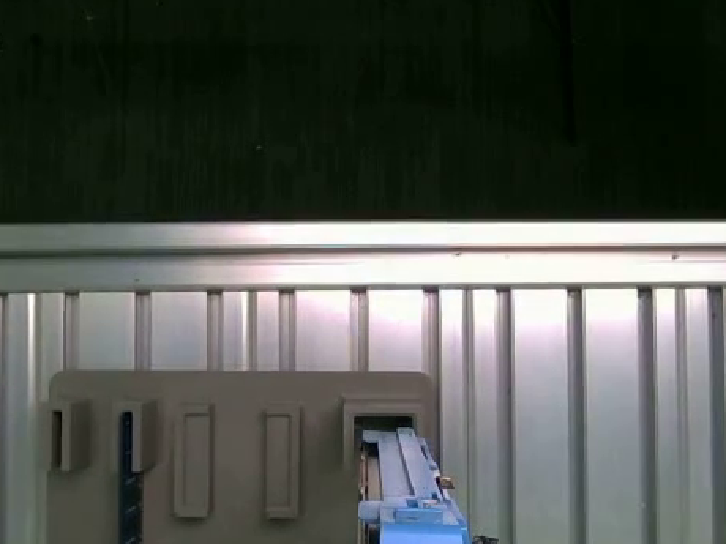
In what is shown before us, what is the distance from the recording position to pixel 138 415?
308 mm

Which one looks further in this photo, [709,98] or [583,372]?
[709,98]

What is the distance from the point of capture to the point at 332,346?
0.340 metres

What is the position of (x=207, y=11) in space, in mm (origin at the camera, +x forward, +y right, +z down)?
(1173, -283, -472)

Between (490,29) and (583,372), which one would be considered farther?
(490,29)

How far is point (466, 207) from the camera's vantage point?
1.124 metres

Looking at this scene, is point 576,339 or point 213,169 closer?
point 576,339

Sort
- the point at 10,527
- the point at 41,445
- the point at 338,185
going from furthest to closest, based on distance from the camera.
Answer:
1. the point at 338,185
2. the point at 10,527
3. the point at 41,445

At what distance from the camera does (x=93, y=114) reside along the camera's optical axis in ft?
3.778

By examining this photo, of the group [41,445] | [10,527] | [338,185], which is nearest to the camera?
[41,445]

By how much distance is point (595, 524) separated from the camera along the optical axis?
33.0 centimetres

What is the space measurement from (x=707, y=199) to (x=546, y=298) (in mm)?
958

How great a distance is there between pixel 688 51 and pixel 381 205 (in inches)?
25.29

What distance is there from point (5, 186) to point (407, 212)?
72.4 centimetres

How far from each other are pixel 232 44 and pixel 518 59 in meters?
0.520

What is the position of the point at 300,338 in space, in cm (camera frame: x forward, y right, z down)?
(34.1, -3.4, 3.7)

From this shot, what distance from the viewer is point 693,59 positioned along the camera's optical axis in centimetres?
117.2

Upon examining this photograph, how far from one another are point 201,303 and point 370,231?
0.101 meters

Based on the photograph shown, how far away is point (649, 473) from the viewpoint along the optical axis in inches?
13.10

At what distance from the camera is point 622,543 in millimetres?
328

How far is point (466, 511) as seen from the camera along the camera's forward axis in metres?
0.327

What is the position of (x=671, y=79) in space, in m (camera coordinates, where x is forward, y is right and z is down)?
(1.164, 0.567, -0.352)

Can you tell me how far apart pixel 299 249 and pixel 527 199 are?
855 millimetres
